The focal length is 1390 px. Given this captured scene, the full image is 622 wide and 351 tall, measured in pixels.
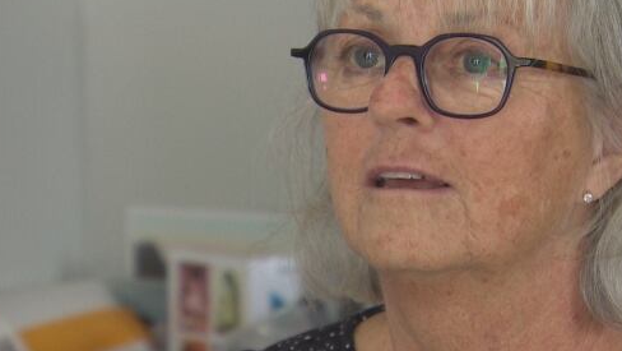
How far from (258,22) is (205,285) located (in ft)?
1.47

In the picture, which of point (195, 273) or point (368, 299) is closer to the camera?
point (368, 299)

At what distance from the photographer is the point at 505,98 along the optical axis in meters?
1.13

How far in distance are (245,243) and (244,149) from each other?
17cm

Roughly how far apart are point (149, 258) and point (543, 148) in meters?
1.36

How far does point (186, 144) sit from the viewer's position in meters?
2.43

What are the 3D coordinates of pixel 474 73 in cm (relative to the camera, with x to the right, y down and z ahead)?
(13, -8, 114)

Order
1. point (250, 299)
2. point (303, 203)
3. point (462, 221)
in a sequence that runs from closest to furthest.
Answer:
point (462, 221)
point (303, 203)
point (250, 299)

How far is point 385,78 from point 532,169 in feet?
0.47

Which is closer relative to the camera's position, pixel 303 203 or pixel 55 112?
pixel 303 203

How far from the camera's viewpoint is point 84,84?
2.49 metres

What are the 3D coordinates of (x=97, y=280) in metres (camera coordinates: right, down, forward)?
(-0.37, 0.18, 2.42)

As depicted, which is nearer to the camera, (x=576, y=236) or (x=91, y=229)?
(x=576, y=236)

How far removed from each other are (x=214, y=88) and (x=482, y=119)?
1292mm

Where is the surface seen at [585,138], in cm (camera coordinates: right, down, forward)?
(24, -3, 120)

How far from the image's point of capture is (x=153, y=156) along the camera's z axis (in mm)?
2464

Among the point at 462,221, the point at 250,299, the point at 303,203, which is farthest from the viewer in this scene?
the point at 250,299

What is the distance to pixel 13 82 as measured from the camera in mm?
2348

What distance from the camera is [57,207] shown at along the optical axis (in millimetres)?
2472

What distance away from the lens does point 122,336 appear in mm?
2278

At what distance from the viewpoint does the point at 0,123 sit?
91.8 inches

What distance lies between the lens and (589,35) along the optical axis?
3.81ft

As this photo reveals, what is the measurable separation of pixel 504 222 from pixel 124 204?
1.44 metres
